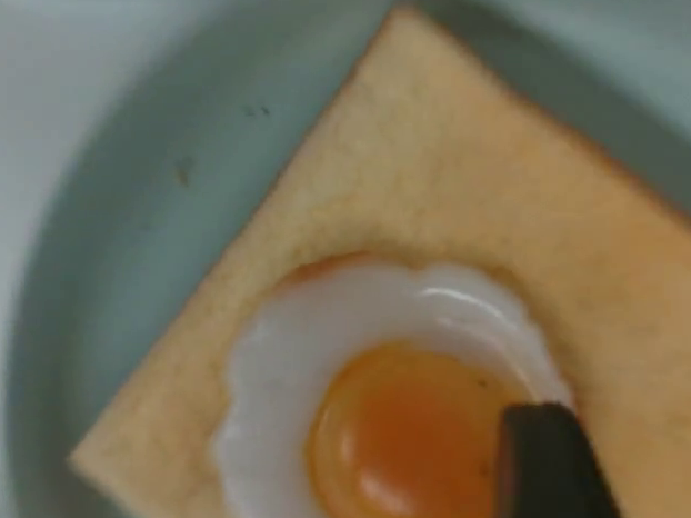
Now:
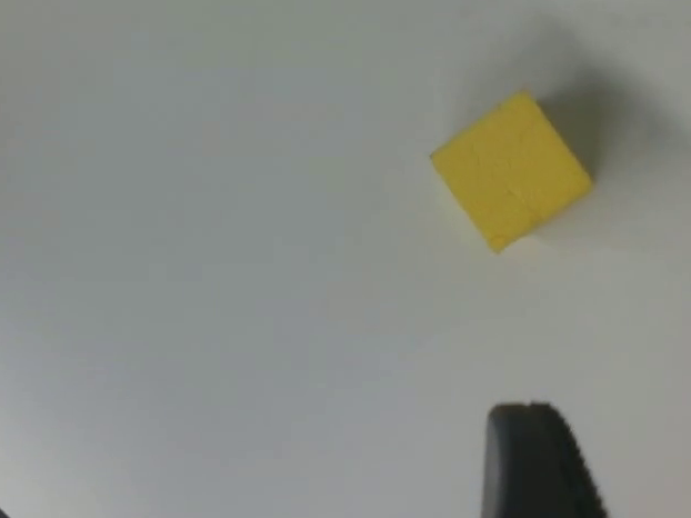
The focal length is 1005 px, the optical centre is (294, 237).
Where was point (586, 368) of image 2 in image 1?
out of view
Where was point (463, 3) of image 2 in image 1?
out of view
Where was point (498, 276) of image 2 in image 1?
out of view
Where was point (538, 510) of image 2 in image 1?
on the gripper
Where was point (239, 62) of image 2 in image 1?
out of view
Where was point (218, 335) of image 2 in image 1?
out of view
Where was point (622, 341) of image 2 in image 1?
out of view
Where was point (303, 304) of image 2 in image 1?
out of view
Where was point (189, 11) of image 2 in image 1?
out of view
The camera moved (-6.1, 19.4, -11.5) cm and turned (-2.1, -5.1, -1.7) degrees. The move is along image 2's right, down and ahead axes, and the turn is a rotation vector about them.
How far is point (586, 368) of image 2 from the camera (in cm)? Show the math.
In image 1: out of view, so can't triangulate
Depth: about 32.2 cm
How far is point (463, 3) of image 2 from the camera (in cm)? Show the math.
In image 1: out of view, so can't triangulate
Depth: about 33.5 cm
